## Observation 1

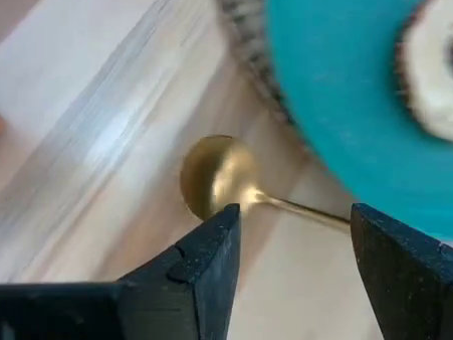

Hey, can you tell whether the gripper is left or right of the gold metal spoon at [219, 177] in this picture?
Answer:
right
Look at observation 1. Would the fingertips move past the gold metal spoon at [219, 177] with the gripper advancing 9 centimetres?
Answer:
yes
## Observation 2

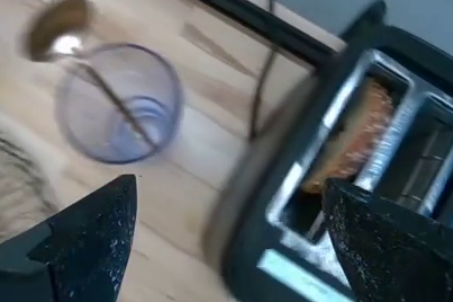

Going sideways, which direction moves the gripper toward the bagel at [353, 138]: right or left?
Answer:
right
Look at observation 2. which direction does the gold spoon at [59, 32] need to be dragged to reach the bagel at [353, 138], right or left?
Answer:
right
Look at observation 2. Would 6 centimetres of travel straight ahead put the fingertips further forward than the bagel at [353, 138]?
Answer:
no
